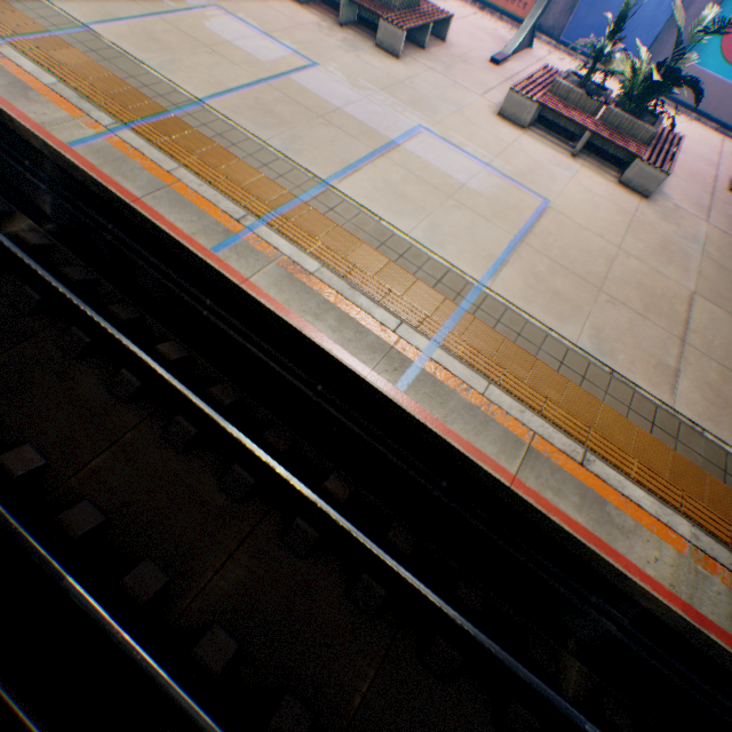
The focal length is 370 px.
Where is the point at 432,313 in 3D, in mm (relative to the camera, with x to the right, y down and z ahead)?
(927, -721, 5070)

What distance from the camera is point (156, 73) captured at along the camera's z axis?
6.70 m

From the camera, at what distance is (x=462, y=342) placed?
16.1 feet

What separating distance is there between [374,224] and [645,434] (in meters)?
4.81

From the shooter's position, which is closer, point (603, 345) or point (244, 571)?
point (244, 571)

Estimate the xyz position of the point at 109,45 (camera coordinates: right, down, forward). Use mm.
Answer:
(-4812, -6013, 6859)

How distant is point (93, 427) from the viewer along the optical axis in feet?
15.0

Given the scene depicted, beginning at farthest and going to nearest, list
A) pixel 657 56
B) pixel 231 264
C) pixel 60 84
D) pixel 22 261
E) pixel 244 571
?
pixel 657 56, pixel 60 84, pixel 22 261, pixel 231 264, pixel 244 571

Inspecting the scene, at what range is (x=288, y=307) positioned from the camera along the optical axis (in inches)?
183

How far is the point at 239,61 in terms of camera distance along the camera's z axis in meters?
7.53

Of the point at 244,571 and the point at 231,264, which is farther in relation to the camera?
the point at 231,264

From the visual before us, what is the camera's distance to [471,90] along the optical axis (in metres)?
9.25

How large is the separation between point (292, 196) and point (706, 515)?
6948 mm

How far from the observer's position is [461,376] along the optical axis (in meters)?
4.63

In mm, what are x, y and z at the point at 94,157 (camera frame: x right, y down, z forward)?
(-3917, -3010, 5277)

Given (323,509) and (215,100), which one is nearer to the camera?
(323,509)

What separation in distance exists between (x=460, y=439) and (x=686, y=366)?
4.16 metres

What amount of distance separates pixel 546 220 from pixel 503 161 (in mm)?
1823

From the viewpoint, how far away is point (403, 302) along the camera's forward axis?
506 centimetres

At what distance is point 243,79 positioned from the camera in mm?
7188

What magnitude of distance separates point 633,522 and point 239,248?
19.2 ft

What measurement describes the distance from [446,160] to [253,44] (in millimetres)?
5142

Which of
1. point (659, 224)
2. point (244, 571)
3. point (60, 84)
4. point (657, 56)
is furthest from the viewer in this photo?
point (657, 56)
